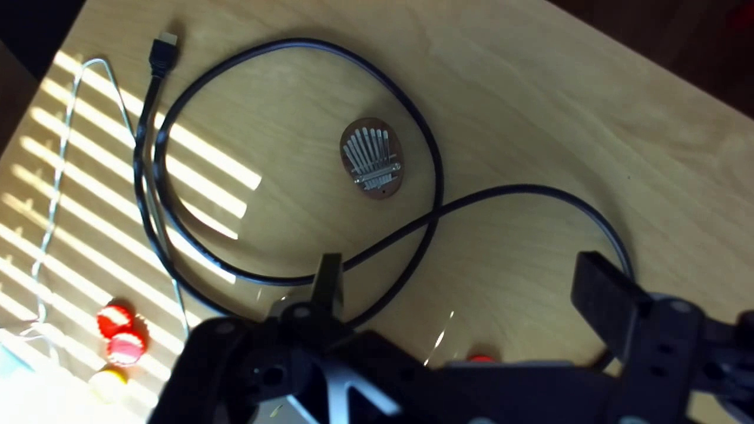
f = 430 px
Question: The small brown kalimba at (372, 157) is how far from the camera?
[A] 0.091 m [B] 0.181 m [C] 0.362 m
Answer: C

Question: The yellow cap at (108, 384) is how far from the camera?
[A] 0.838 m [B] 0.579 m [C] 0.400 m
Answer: C

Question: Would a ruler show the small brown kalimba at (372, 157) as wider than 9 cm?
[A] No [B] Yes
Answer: A

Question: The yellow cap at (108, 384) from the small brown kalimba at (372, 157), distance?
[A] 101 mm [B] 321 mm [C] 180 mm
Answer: B

